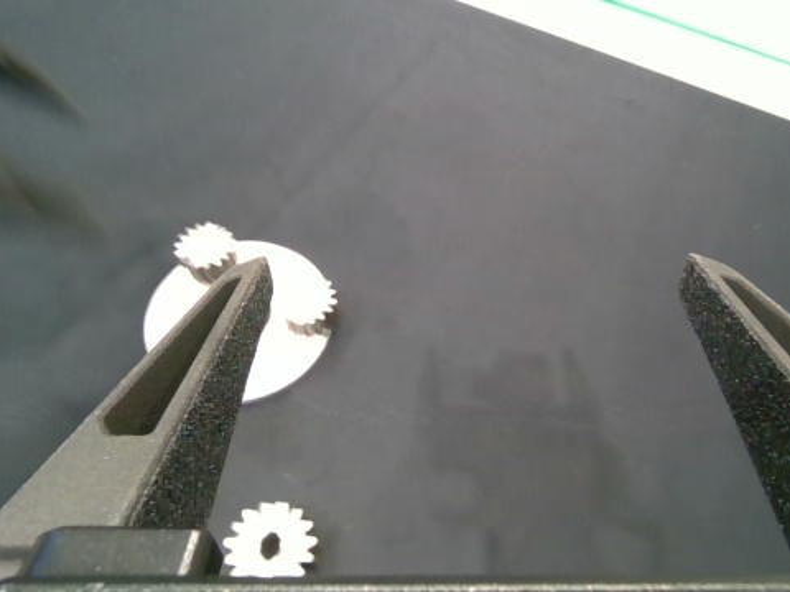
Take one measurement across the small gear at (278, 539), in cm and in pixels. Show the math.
Physical size ≈ 5.8 cm
Edges: (224, 539), (316, 539)
Size in the image = 316 - 224 = 92 px
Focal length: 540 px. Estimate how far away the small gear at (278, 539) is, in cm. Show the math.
Distance from the camera = focal length · physical size / size in the image = 540 · 5.8 / 92 = 34.0 cm
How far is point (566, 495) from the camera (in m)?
0.37
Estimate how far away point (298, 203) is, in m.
0.49
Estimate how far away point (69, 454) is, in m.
0.07
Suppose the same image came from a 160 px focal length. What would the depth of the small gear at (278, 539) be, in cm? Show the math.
Distance from the camera = focal length · physical size / size in the image = 160 · 5.8 / 92 = 10.1 cm
